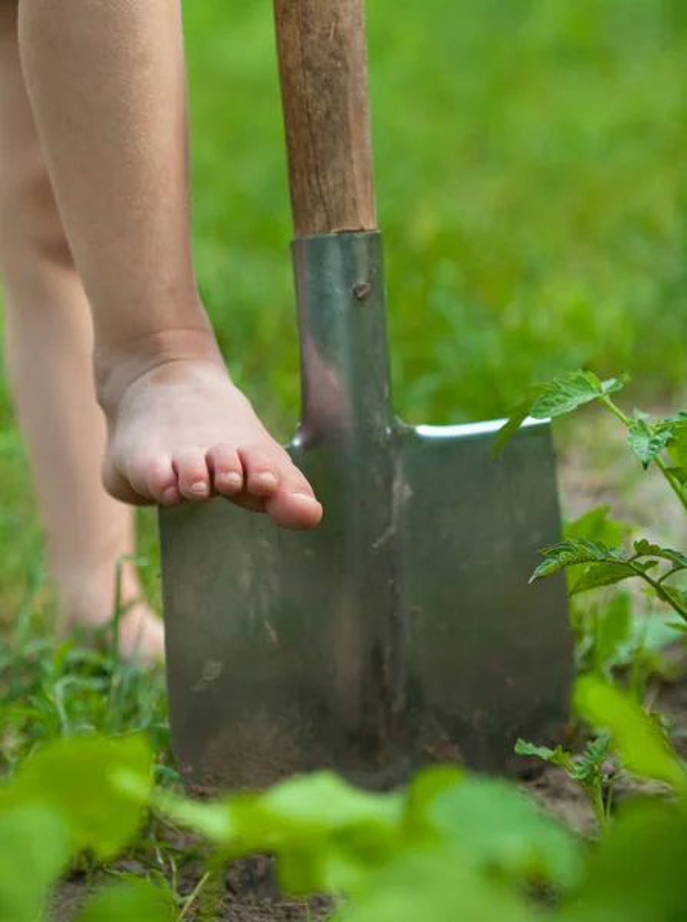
(1) How far back from the lens is the metal shovel blade?
Solution: 105.9 cm.
(2) What's the distance from my viewpoint to point (460, 449)?
Solution: 109.8 cm.
(3) Under 70 cm from the camera, point (607, 647)?
Solution: No.
